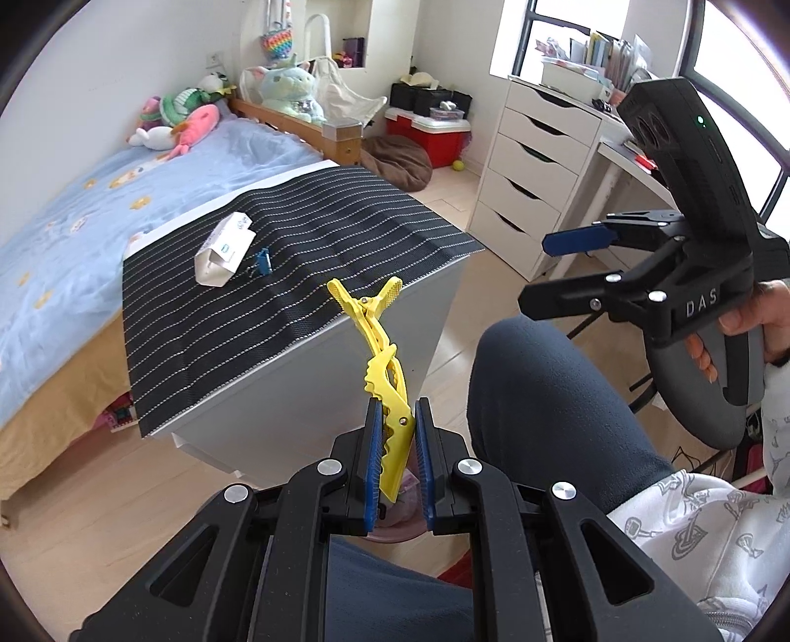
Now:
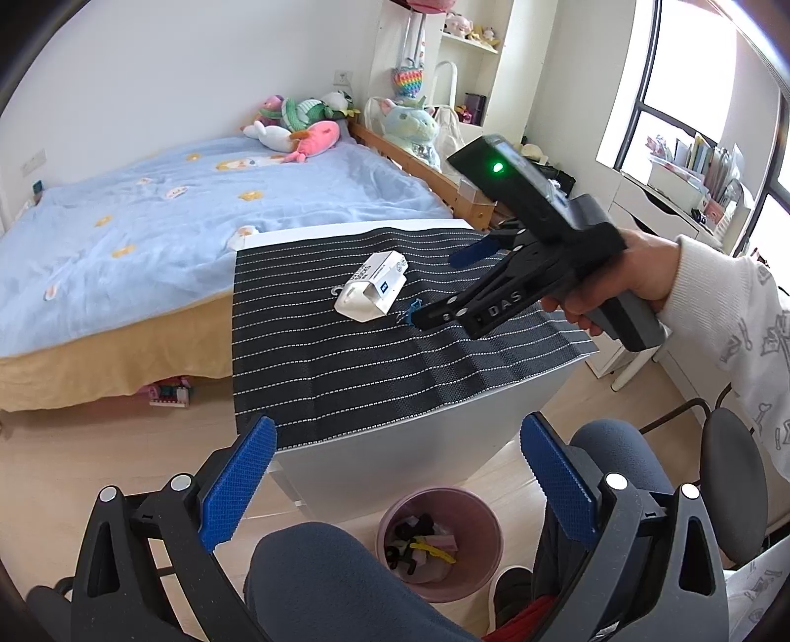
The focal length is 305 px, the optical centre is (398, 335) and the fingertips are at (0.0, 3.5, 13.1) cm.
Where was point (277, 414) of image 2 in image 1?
[160, 392]
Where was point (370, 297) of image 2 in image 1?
[217, 262]
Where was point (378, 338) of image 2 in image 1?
[236, 296]
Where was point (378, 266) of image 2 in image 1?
[219, 231]
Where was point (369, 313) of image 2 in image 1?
[224, 277]
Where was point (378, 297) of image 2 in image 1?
[222, 260]
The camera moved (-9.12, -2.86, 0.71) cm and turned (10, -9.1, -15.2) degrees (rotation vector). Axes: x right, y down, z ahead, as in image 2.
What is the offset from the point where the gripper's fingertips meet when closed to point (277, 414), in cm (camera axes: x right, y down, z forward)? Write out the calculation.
In image 1: (160, 392)
Lens distortion: too large to triangulate
Depth by eye ≈ 22.9 cm
Right of the camera ≈ -9.9 cm
Down from the camera ≈ 6.5 cm
From the fingertips = (right, down, depth) - fingertips = (-9.9, 6.5, 22.9) - (0.0, 3.5, 13.1) = (-9.9, 3.0, 9.8) cm
If I closed now, would that point be between the fingertips? no
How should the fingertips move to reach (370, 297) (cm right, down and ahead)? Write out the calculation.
In image 1: (217, 262)
Lens distortion: too large to triangulate
Depth by eye ≈ 28.4 cm
Right of the camera = (x - centre x) * depth / focal length = (370 - 398) * 28.4 / 305 = -2.6 cm
Down from the camera = (y - centre y) * depth / focal length = (297 - 335) * 28.4 / 305 = -3.5 cm
From the fingertips = (right, down, depth) - fingertips = (-2.6, -3.5, 28.4) - (0.0, 3.5, 13.1) = (-2.6, -7.0, 15.3) cm
If I closed now, would that point be between the fingertips? no
